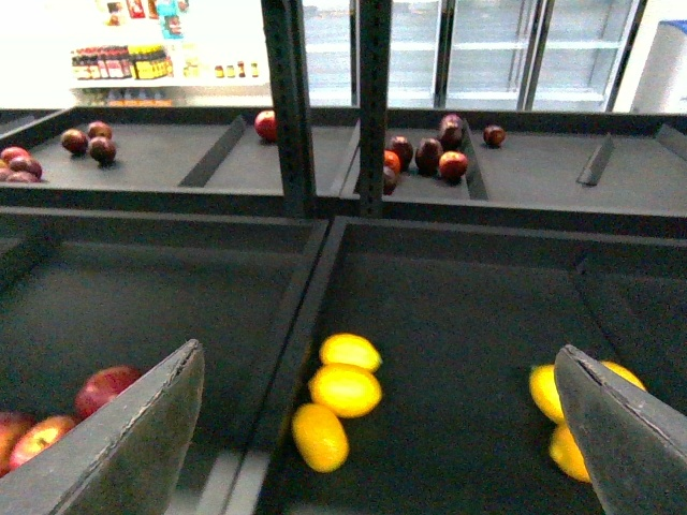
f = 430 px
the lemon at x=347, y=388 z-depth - 54 cm
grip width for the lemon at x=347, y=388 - 9 cm
